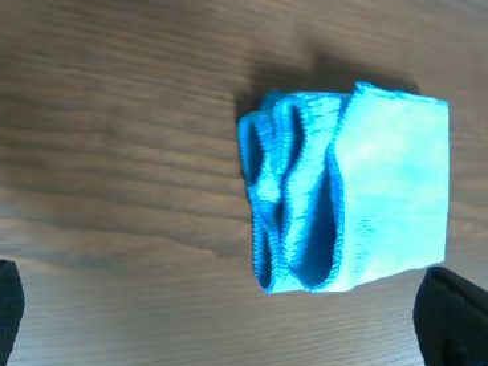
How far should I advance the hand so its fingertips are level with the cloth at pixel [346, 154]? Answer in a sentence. Along where the gripper points, the separation between its tips and the cloth at pixel [346, 154] is 145 mm.
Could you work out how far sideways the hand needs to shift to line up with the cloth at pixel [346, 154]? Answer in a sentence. To be in line with the cloth at pixel [346, 154], the fingertips should slide 75 mm right.
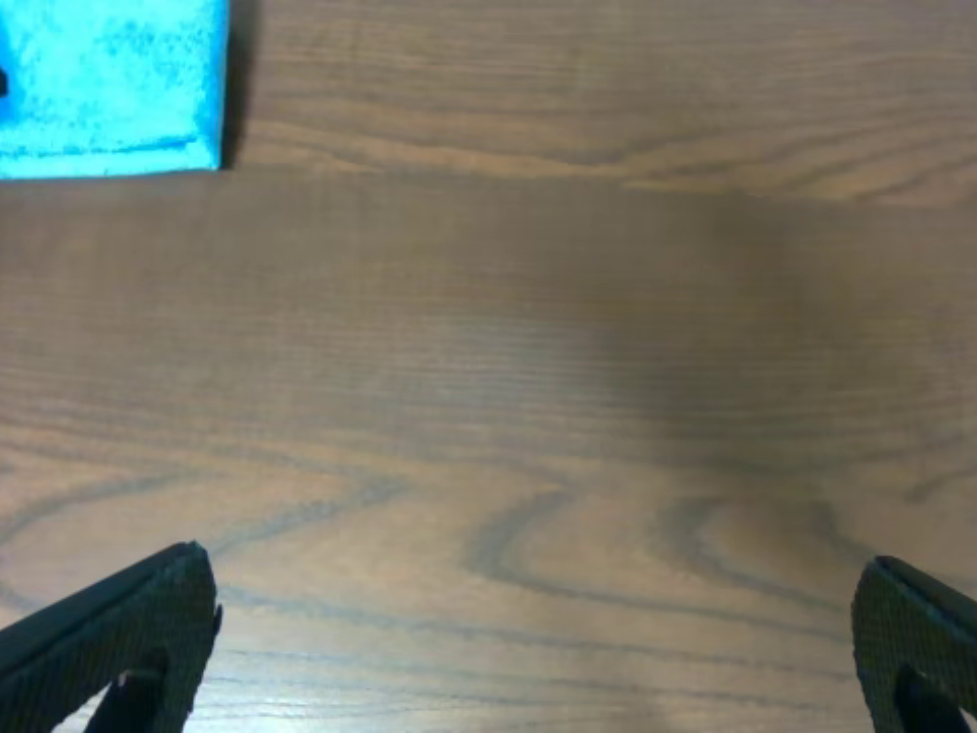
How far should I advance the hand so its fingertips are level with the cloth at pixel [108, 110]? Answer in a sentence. Along where the gripper points, the separation between its tips and the cloth at pixel [108, 110] is 308 mm.
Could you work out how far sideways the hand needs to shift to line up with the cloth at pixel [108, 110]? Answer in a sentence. To be in line with the cloth at pixel [108, 110], the fingertips should slide 231 mm left.
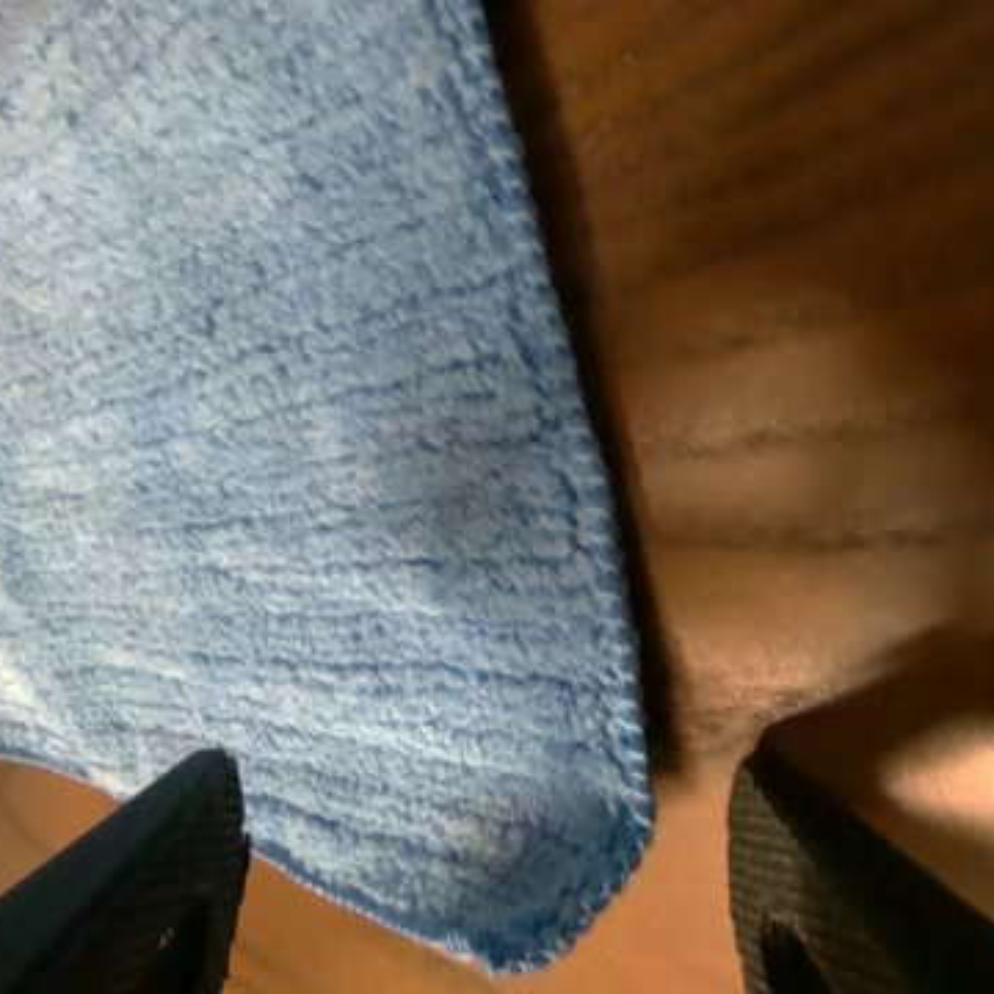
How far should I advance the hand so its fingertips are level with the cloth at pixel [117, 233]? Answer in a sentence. Along where the gripper points, the separation between its tips and the cloth at pixel [117, 233] is 50 mm.
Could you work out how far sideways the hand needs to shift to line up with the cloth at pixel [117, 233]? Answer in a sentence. To be in line with the cloth at pixel [117, 233], the fingertips should slide 48 mm left.
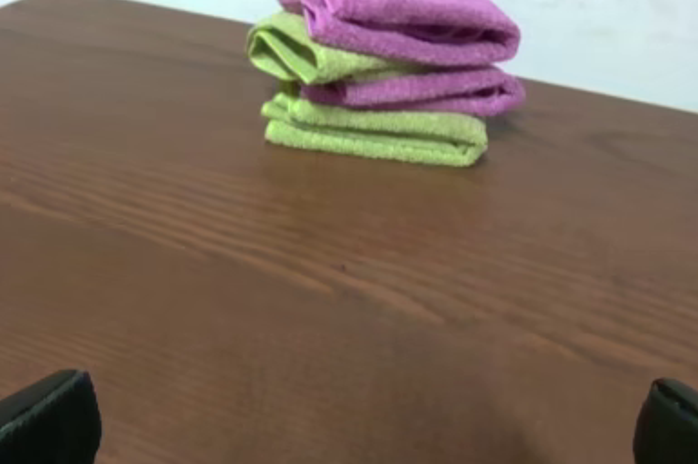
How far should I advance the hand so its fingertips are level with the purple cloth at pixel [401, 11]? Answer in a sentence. Along where the gripper points, the separation between its tips and the purple cloth at pixel [401, 11] is 313 mm.
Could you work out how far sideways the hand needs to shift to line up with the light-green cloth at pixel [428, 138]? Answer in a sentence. To be in line with the light-green cloth at pixel [428, 138], the fingertips should slide 46 mm right.
